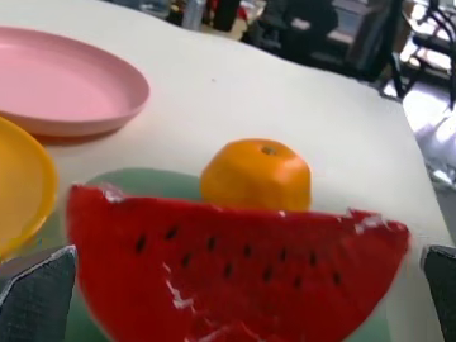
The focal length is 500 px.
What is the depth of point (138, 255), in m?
0.205
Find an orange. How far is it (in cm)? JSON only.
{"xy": [252, 174], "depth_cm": 30.9}
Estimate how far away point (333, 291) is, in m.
0.225
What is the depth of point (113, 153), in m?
0.391
